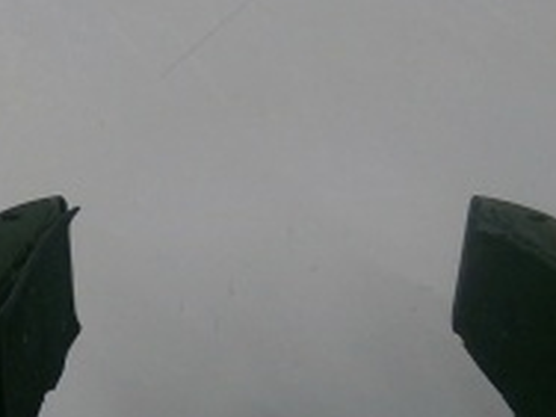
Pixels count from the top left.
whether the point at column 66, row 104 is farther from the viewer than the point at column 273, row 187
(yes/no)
Yes
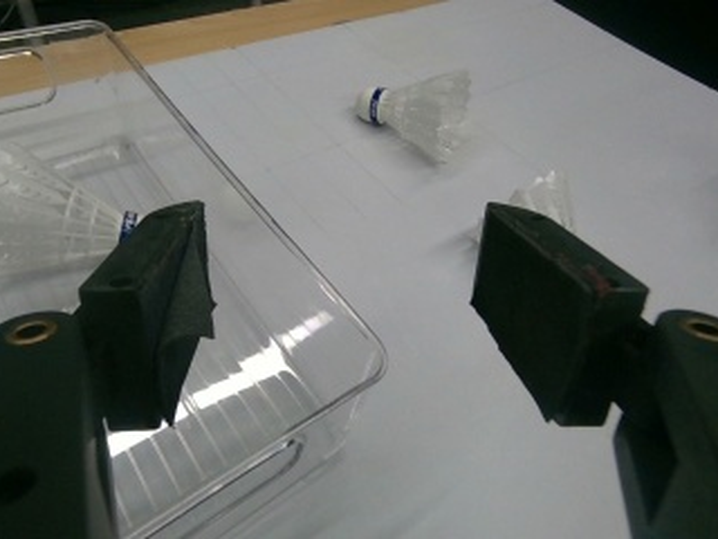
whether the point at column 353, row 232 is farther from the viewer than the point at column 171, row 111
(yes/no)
Yes
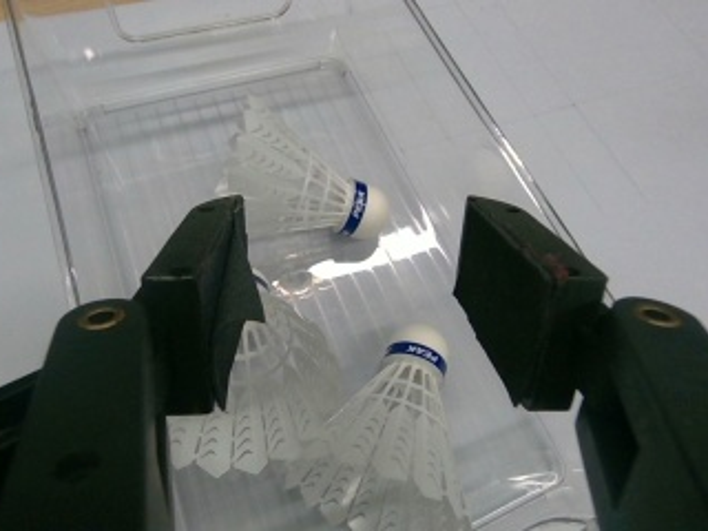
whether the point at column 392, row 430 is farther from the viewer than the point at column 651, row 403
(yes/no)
Yes
